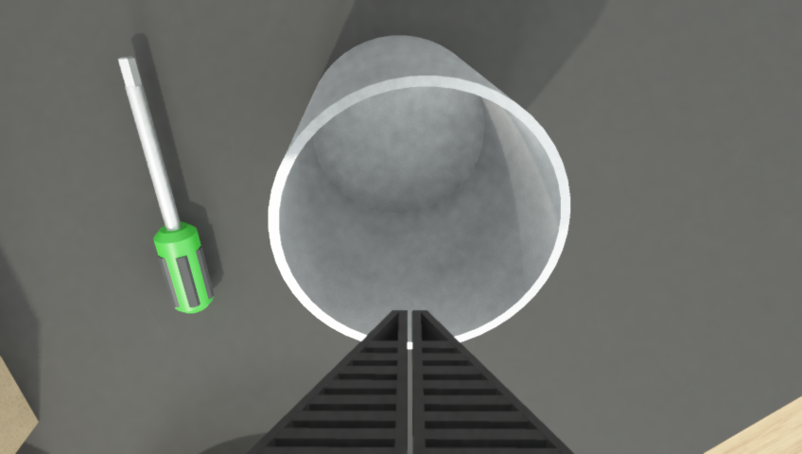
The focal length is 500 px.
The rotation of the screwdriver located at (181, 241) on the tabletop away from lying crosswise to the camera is 87 deg.
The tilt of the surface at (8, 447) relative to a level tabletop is 90 deg.
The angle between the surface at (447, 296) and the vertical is 0 deg.
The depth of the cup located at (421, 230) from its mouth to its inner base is 9 centimetres.
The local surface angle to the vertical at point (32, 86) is 90 deg.
